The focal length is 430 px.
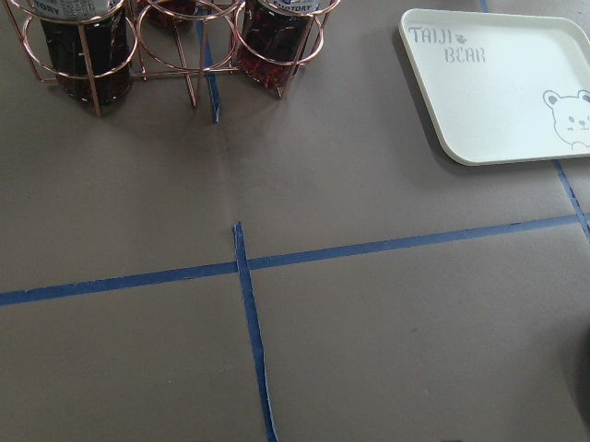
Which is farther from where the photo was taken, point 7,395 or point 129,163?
point 129,163

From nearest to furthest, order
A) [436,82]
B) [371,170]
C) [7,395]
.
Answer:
[7,395] < [371,170] < [436,82]

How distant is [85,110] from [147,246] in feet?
0.467

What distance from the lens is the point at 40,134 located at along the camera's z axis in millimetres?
369

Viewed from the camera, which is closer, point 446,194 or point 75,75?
point 75,75

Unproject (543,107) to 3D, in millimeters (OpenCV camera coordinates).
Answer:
(314, -148, 541)

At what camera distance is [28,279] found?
32.6 centimetres

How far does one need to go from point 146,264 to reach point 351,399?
0.663 feet

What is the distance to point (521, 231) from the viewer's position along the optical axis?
1.518 feet

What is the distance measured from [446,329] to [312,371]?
0.444ft

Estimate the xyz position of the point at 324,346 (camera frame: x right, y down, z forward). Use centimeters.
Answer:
(2.4, 10.5, 36.4)

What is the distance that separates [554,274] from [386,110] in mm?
250

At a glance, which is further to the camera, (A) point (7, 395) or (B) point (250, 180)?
(B) point (250, 180)

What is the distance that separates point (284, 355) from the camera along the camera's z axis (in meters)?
0.352

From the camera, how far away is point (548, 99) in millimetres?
549

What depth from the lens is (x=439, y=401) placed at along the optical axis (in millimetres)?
371

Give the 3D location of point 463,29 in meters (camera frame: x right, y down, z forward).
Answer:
(0.218, -0.252, 0.556)

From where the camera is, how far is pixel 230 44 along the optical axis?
42.6 cm

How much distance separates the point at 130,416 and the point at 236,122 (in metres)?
0.273

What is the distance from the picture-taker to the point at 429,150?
0.472 m

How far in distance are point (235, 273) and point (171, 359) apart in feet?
0.277

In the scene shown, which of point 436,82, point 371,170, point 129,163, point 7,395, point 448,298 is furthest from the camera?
point 436,82

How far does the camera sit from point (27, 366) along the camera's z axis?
12.00 inches
